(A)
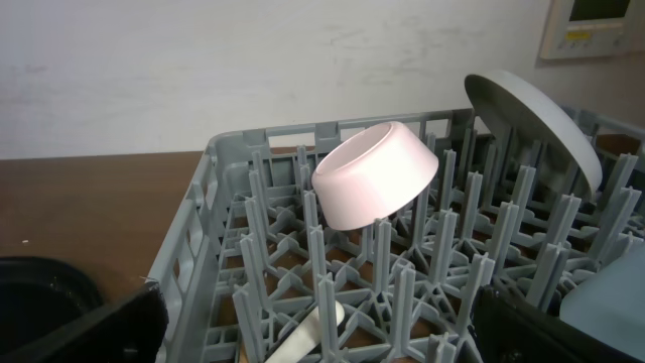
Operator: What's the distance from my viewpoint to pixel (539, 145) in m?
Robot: 0.381 m
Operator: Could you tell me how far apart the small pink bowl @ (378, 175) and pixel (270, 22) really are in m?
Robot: 0.406 m
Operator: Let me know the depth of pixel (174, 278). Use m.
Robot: 0.231 m
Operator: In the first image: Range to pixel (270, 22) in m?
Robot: 0.545 m
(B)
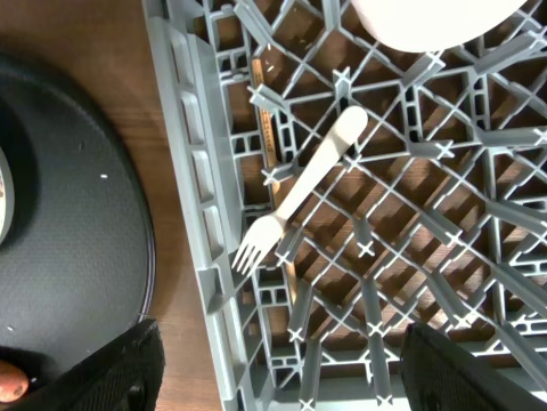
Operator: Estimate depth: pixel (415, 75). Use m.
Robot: 0.242 m
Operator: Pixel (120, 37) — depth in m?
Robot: 0.337 m
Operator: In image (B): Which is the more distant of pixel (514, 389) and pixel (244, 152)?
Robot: pixel (244, 152)
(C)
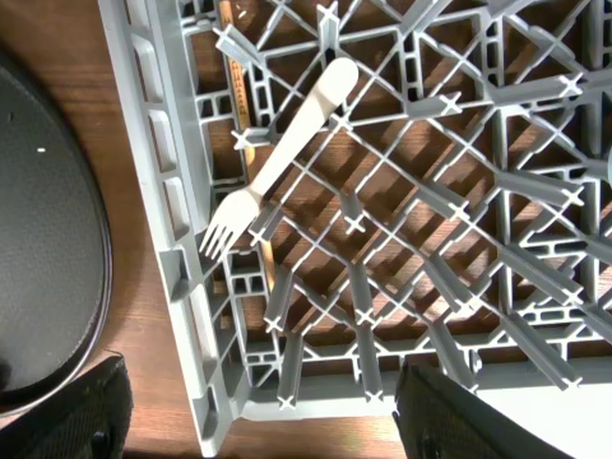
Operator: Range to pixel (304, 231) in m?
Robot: 0.306 m
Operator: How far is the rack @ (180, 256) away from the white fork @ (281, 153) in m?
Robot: 0.094 m
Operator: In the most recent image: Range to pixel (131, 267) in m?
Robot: 0.339 m
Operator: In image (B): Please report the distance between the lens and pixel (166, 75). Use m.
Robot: 0.232 m
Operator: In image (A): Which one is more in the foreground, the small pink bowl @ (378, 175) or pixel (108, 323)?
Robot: pixel (108, 323)
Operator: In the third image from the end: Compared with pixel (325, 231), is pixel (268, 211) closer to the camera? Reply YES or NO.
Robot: NO
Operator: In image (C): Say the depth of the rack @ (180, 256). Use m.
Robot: 0.244 m
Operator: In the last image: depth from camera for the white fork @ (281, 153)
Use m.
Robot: 0.274 m
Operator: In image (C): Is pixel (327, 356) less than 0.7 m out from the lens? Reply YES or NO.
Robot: YES
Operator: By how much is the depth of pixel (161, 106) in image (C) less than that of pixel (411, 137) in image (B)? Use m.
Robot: 0.058 m
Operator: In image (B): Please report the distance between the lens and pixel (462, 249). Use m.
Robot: 0.286 m
